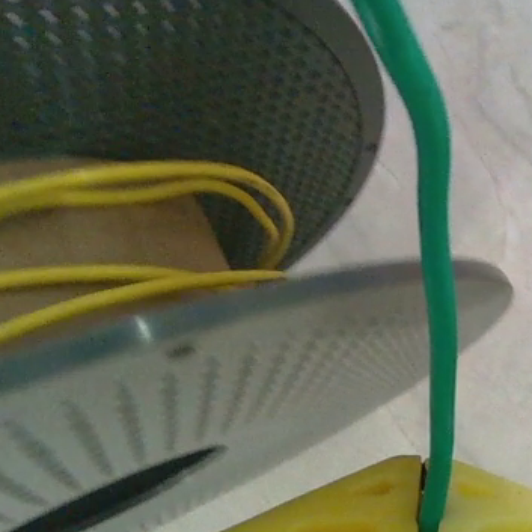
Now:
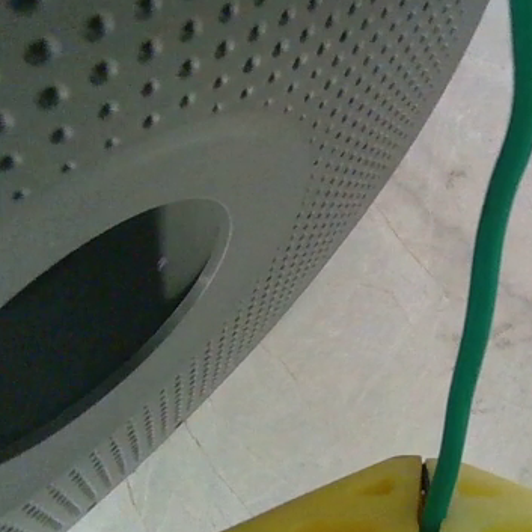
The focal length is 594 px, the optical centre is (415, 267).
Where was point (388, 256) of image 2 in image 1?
[379, 427]
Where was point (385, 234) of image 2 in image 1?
[378, 407]
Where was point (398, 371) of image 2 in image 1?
hidden
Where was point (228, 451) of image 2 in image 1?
out of view
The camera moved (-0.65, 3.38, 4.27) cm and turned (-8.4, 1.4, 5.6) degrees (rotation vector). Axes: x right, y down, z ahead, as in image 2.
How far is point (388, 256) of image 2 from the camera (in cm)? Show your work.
In image 1: (379, 427)
Lens distortion: small
Corrected for the turn = (379, 427) rotated by (8.4, -1.4, -5.6) degrees = (377, 340)
Parallax in y = 340 - 256 = 84 px
Pixels from centre = 340 - 267 = 73 px
Depth = (focal length × move down - pixels from centre × move ahead) / parallax = (594 × 3.38 - 73 × 4.27) / 84 = (2007.72 - 311.71) / 84 = 1696.01 / 84 = 20.2 cm
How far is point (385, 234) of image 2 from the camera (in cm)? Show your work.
In image 1: (378, 407)
Lens distortion: small
Corrected for the turn = (378, 407) rotated by (8.4, -1.4, -5.6) degrees = (374, 321)
Parallax in y = 321 - 234 = 87 px
Pixels from centre = 321 - 267 = 54 px
Depth = (focal length × move down - pixels from centre × move ahead) / parallax = (594 × 3.38 - 54 × 4.27) / 87 = (2007.72 - 230.58) / 87 = 1777.14 / 87 = 20.4 cm
